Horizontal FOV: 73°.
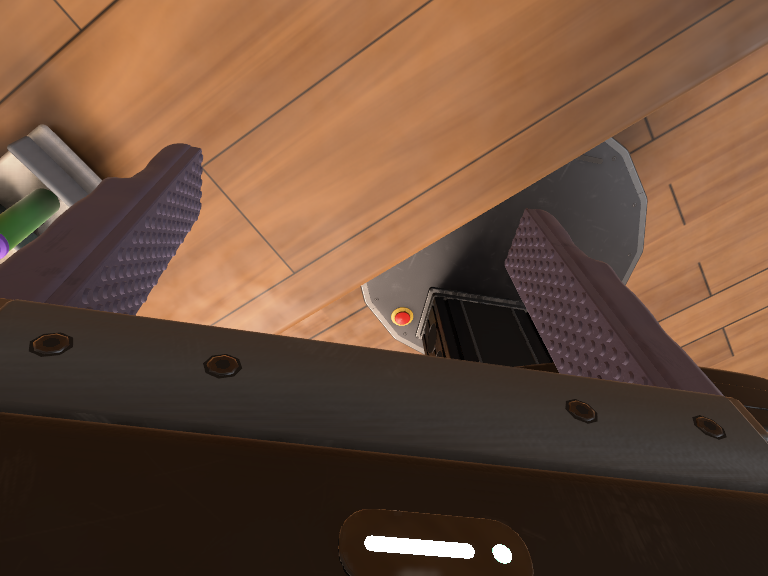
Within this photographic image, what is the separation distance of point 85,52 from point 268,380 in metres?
0.409

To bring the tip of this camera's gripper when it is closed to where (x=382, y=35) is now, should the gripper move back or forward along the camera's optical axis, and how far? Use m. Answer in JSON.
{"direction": "forward", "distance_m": 0.197}

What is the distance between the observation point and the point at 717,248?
53.76 inches

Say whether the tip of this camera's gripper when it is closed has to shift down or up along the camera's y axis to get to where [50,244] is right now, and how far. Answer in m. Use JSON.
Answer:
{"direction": "down", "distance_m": 0.019}

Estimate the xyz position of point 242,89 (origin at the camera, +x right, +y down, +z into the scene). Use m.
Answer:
(-0.107, -0.150, 0.394)

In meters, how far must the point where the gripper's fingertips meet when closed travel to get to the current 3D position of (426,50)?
0.255

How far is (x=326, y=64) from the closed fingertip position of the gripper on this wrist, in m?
0.250

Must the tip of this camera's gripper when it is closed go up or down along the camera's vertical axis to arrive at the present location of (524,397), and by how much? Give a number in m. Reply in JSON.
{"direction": "down", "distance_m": 0.043}

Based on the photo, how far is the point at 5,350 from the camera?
6.2 centimetres

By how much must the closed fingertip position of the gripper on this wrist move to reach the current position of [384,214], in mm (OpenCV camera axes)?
(7, -37, 270)

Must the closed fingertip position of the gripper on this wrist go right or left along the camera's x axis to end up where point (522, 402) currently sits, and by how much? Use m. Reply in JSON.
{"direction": "right", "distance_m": 0.026}

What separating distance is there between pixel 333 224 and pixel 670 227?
45.88 inches

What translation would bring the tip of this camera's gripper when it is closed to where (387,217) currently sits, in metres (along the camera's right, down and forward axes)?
(0.010, -0.034, 0.272)

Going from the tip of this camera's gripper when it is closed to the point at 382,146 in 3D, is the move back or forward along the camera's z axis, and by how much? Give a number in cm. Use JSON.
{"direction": "forward", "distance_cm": 23.9}

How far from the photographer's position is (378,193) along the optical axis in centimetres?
44.4

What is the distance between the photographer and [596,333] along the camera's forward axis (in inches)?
5.04

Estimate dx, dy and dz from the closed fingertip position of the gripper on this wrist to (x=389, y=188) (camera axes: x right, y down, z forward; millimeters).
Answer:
(11, -57, 258)

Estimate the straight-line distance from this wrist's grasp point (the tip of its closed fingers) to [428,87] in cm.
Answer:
25.5

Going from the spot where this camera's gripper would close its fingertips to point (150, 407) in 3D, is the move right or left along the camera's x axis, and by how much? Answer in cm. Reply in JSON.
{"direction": "left", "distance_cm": 2.0}
